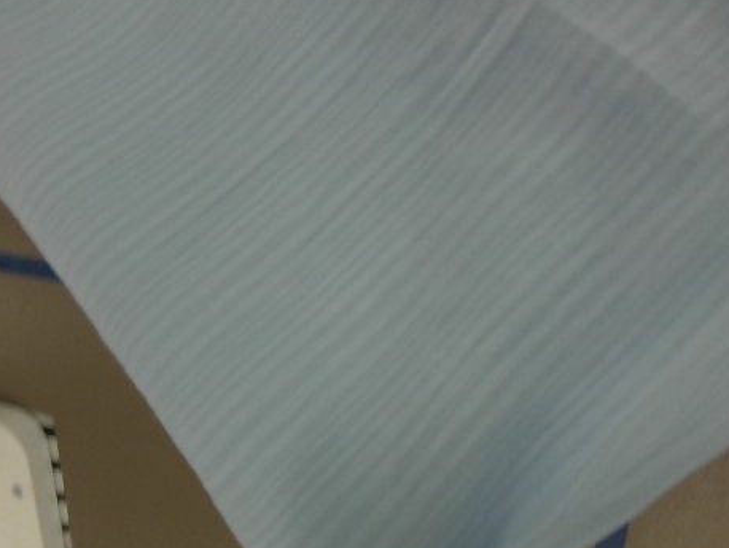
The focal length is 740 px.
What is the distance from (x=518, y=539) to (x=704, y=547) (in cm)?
9.6

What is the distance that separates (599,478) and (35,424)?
27.3cm

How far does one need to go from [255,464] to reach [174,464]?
128 mm

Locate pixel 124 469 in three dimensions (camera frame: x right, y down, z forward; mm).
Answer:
(-116, 95, 352)

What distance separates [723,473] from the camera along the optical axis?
25.2cm

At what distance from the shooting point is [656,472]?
0.717 ft

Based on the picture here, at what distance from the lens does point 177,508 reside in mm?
349

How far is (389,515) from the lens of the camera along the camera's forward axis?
0.695ft

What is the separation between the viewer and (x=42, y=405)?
0.358 metres

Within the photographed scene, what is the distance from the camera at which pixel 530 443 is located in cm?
22.4

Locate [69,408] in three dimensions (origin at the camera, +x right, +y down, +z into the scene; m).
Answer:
(-0.143, 0.065, 0.353)

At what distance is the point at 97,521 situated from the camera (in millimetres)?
371

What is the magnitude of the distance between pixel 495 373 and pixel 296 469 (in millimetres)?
68

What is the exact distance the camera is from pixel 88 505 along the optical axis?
0.369 meters

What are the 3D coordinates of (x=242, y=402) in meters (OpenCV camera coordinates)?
(-0.040, 0.042, 0.241)

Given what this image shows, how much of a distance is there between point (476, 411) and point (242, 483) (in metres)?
0.076

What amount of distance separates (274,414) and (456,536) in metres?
0.068

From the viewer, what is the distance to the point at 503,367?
22.9cm
